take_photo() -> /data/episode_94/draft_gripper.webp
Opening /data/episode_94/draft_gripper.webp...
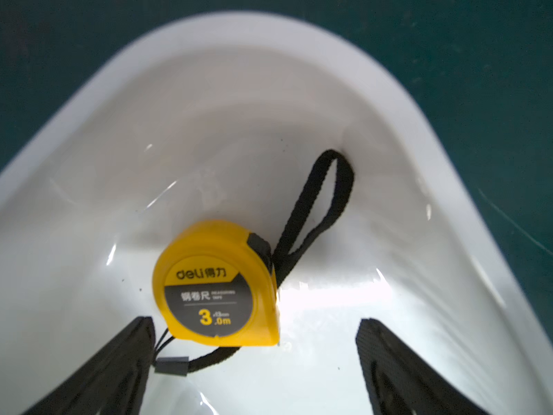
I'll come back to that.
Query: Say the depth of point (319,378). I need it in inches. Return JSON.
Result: {"result_in": 5.3}
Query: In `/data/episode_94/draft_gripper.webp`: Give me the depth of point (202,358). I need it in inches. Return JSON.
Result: {"result_in": 5.3}
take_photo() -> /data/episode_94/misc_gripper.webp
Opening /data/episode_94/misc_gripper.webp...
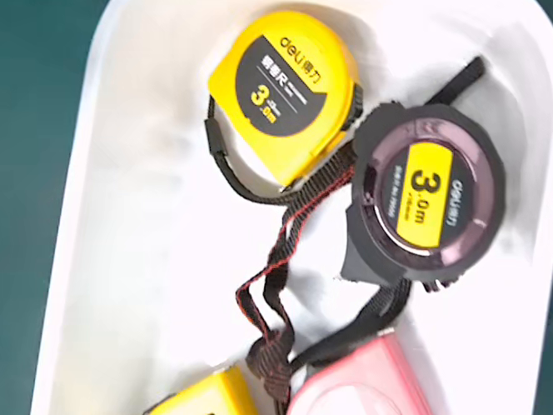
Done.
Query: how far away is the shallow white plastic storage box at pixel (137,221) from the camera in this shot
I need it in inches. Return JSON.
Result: {"result_in": 9.4}
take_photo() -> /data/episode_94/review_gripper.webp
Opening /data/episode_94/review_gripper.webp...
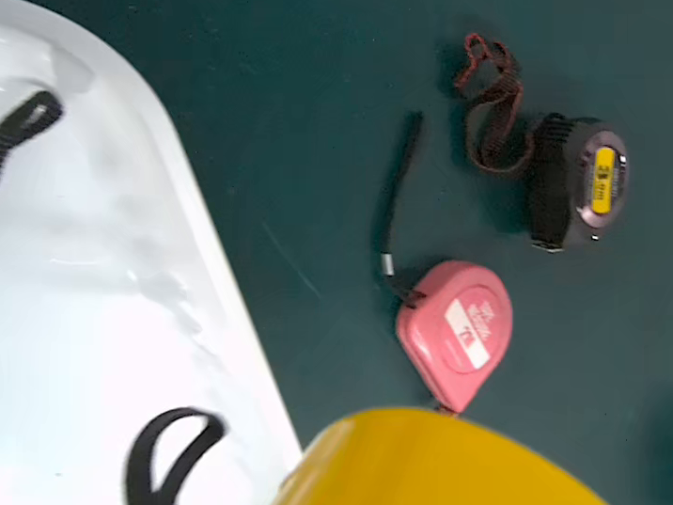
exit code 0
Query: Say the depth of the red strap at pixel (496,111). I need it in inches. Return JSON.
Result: {"result_in": 12.2}
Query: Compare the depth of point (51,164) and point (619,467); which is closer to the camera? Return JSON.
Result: {"result": "point (51,164)"}
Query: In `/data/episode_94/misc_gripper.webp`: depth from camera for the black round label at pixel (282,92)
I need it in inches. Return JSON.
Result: {"result_in": 8.8}
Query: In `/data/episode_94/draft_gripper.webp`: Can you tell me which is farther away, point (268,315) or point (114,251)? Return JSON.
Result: {"result": "point (114,251)"}
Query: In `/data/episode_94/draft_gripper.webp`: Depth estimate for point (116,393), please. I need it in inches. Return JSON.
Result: {"result_in": 2.7}
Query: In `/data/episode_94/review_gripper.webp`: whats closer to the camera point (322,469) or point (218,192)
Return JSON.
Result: {"result": "point (322,469)"}
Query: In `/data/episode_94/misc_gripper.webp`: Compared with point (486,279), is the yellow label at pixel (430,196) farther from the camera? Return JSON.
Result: {"result": false}
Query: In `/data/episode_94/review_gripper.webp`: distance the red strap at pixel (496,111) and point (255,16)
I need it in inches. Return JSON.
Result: {"result_in": 5.1}
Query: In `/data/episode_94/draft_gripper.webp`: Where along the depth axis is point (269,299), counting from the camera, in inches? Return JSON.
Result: {"result_in": 4.0}
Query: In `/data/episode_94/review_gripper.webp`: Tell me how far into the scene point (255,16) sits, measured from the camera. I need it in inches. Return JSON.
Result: {"result_in": 9.8}
